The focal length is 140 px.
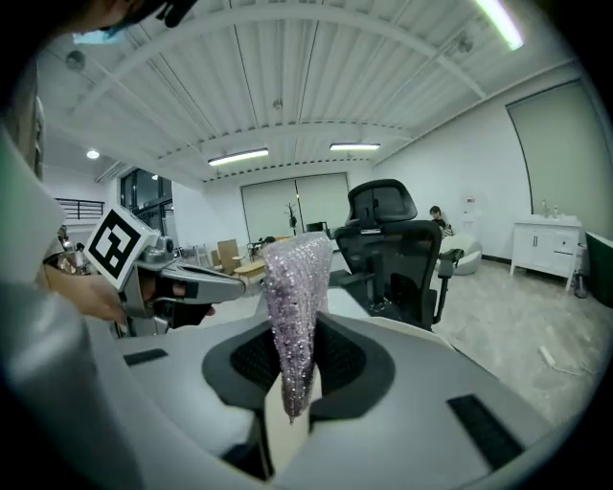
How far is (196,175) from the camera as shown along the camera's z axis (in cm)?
318.3

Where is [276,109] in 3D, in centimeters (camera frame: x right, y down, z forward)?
(-43.8, -204.7, 175.2)

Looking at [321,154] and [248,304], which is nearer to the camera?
[248,304]

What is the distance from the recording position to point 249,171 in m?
3.907

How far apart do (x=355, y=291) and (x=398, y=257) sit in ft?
0.801

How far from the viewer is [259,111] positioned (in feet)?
5.638

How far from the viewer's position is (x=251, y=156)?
2.475 meters

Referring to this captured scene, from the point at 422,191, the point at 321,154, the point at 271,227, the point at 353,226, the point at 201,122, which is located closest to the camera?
the point at 353,226

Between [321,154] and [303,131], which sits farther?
[321,154]

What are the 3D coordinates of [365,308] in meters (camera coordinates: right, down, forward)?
(0.199, 0.220, 0.429)

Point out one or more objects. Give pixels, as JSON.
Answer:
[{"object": "scrubber", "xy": [296, 286]}]

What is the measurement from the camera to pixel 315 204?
437.6cm

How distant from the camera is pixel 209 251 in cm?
388.6

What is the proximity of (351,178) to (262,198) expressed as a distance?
2.896 metres

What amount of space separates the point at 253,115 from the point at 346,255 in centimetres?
251.7

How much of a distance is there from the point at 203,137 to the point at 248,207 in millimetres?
2338

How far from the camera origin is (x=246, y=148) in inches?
102.22

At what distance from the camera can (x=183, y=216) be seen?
366.2 centimetres
